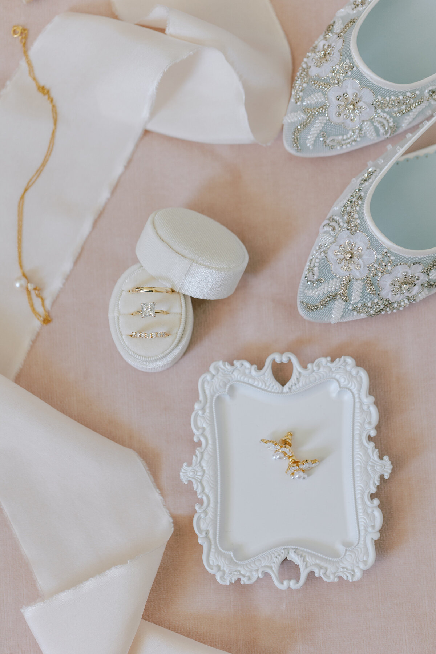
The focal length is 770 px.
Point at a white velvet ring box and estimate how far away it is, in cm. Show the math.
Pixel: (178, 270)
Edge pixels: (126, 360), (211, 219)
Span in pixels = √((211 − 126)² + (360 − 219)²) = 165 px
Actual span ≈ 7.2 cm
Distance = focal length × actual span ÷ span in pixels = 770 × 7.2 ÷ 165 = 33.6 cm
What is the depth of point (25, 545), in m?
0.337
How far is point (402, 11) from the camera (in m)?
0.359
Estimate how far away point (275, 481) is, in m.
0.338
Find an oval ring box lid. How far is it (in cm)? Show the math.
Pixel: (192, 254)
Edge pixels: (142, 230), (240, 276)
Span in pixels = √((240 − 142)² + (276 − 230)²) = 108 px
Actual span ≈ 4.7 cm
Distance = focal length × actual span ÷ span in pixels = 770 × 4.7 ÷ 108 = 33.5 cm
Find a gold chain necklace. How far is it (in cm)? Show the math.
Pixel: (32, 179)
Edge pixels: (25, 27), (32, 313)
Span in pixels = √((32 − 25)² + (313 − 27)²) = 286 px
Actual span ≈ 13.5 cm
Distance = focal length × actual span ÷ span in pixels = 770 × 13.5 ÷ 286 = 36.3 cm
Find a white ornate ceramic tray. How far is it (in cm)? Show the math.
Pixel: (261, 482)
Edge pixels: (280, 354), (290, 586)
Span in pixels = √((290 − 280)² + (586 − 354)²) = 232 px
Actual span ≈ 10.2 cm
Distance = focal length × actual span ÷ span in pixels = 770 × 10.2 ÷ 232 = 33.9 cm
